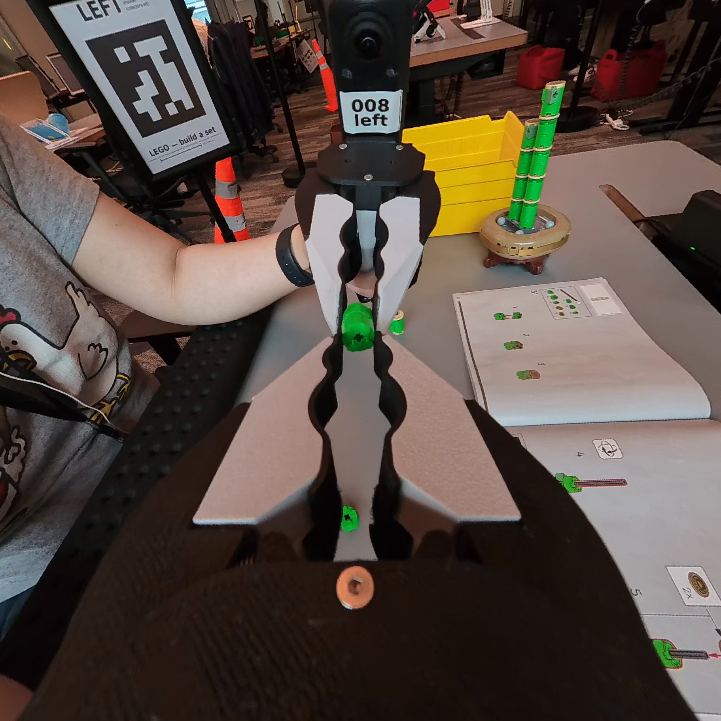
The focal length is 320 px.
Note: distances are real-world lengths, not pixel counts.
### Tell me the distance between the point at (83, 328) and the point at (55, 595). No need to be exact.
10 inches

### How far from the camera would you say the point at (371, 438) is? No need to be exact.
12 inches

### Which has more distance from the camera: the point at (80, 443) or the point at (477, 152)?
the point at (477, 152)

### How far is the point at (233, 147) away from the point at (80, 443)? No need to be exact.
30 inches

### What distance separates the point at (83, 328) from the camera? No need to be exact.
14 inches

### How far is the point at (477, 152) from the point at (371, 438)? No need to be exact.
22 inches

### Could you estimate how far the point at (193, 322) is from the camera? No need to be exact.
16 inches

